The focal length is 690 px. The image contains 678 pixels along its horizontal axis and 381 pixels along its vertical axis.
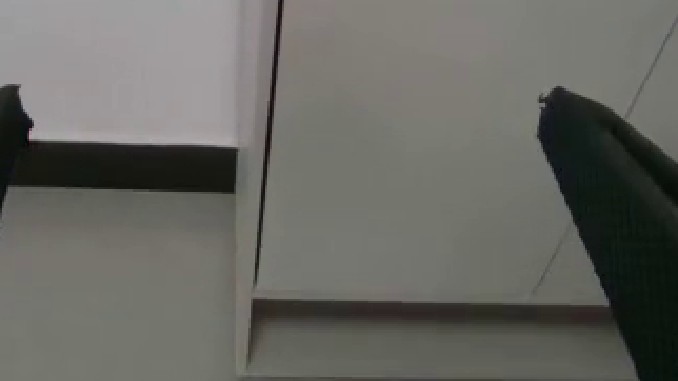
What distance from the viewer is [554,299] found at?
28.54 inches

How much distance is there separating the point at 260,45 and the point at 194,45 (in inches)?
13.48

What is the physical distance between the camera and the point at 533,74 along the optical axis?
1.686ft

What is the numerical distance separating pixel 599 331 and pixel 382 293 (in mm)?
336

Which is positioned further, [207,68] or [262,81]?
[207,68]

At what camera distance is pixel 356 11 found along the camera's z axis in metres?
0.452

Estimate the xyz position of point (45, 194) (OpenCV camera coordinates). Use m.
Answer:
(-0.388, 0.007, 0.857)

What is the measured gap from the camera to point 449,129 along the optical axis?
21.19 inches

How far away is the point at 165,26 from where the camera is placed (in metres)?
0.750

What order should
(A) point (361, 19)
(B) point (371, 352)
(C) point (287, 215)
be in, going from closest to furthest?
(A) point (361, 19) < (C) point (287, 215) < (B) point (371, 352)

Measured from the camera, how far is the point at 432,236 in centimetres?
62.4

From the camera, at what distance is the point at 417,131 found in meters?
0.535

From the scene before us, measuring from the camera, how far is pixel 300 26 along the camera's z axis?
452 millimetres

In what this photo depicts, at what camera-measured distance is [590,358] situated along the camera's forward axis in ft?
2.809

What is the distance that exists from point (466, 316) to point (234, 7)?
0.446 meters

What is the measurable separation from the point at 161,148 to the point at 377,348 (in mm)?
357

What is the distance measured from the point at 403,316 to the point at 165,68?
398mm

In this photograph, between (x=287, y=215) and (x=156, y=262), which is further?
(x=156, y=262)

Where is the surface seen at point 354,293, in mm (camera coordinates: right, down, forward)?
(11, 97, 665)

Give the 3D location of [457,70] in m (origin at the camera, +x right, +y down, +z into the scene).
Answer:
(0.082, -0.086, 0.501)

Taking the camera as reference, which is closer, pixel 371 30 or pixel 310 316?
pixel 371 30

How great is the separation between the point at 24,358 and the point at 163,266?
0.190 m

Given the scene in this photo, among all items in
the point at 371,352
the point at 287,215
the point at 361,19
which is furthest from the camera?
the point at 371,352
